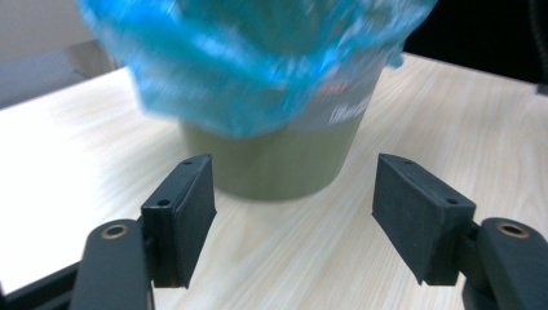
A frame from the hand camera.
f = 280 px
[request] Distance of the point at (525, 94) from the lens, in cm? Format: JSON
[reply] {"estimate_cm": 43}
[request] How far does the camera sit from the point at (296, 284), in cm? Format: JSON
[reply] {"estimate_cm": 19}
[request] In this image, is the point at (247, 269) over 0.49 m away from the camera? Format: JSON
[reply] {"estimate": false}
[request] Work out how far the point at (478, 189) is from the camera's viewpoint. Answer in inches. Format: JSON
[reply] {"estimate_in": 11}
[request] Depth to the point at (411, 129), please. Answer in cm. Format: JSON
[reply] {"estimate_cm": 34}
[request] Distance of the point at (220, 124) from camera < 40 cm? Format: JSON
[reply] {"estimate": true}
